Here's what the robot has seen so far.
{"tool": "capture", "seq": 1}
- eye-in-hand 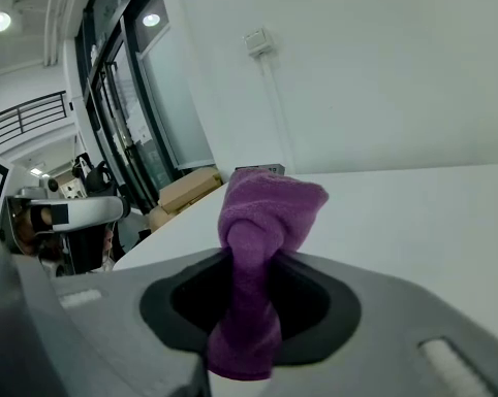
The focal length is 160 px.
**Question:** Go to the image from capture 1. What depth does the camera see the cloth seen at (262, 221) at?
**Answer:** approx. 9.8 cm

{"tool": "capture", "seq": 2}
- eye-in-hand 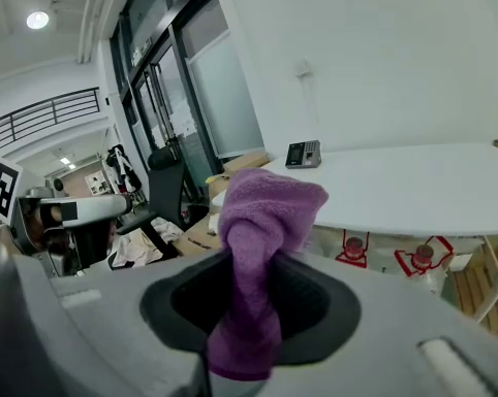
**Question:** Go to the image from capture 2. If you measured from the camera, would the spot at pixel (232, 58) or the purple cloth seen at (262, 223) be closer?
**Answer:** the purple cloth seen at (262, 223)

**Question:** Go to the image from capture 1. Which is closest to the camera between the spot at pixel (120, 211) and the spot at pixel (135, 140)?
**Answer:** the spot at pixel (120, 211)

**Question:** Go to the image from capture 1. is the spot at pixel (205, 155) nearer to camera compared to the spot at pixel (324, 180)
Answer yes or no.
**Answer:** no

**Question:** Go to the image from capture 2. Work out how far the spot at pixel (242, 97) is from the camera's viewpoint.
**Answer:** approx. 128.5 cm

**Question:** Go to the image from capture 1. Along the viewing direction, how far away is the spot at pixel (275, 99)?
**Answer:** approx. 48.5 cm

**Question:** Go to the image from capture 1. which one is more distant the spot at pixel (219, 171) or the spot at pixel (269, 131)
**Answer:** the spot at pixel (219, 171)

